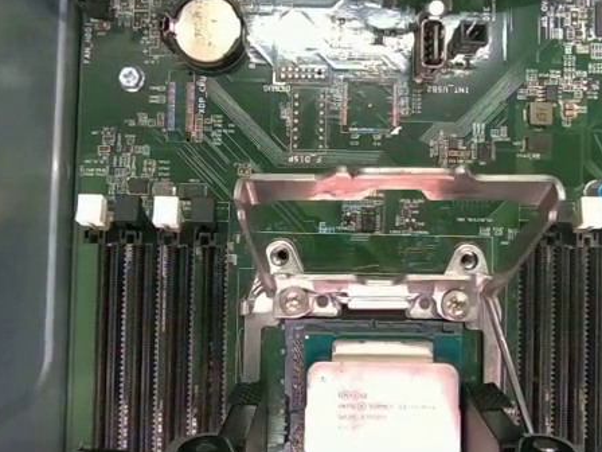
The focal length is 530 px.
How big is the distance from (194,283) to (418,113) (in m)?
0.084

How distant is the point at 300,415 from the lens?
0.513 feet

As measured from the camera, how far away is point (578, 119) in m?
0.155

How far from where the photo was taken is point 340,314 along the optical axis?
0.158m

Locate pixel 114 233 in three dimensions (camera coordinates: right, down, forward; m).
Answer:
(-0.053, 0.002, 0.156)

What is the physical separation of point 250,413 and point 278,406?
0.101ft

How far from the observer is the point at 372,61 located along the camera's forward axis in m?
0.159

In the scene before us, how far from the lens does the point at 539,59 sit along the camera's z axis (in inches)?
6.12

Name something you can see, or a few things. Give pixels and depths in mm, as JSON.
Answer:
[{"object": "cpu", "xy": [383, 436], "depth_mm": 149}, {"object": "motherboard socket", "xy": [370, 300], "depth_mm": 158}]

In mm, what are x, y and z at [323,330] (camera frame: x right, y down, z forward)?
(7, 30, 155)

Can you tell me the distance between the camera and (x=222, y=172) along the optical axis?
16.2cm

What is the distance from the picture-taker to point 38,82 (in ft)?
0.483

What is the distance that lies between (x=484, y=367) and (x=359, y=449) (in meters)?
0.043

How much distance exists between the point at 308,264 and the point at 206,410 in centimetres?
5.3

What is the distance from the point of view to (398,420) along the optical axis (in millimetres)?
149
